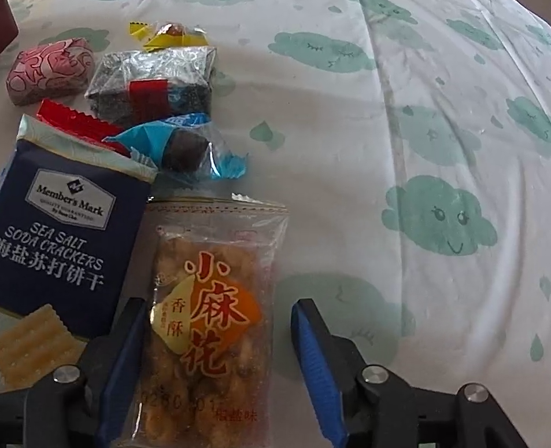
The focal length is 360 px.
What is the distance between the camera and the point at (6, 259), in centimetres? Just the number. 8.3
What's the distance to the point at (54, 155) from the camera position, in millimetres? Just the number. 102
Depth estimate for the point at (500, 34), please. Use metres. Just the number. 0.301
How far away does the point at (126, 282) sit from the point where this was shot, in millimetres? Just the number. 121
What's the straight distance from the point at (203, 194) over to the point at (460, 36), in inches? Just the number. 11.6
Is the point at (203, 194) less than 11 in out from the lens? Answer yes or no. yes
